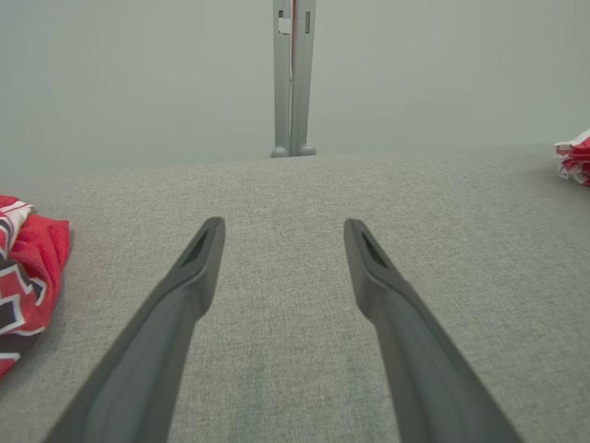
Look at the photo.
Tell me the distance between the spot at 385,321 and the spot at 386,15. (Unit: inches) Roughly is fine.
26 inches

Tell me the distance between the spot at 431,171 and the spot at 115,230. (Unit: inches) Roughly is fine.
12 inches

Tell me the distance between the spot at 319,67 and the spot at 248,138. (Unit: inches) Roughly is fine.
8 inches

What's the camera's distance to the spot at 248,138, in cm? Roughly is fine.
64 centimetres

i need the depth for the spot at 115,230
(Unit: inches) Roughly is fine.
9 inches

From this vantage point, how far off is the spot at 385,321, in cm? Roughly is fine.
7 centimetres

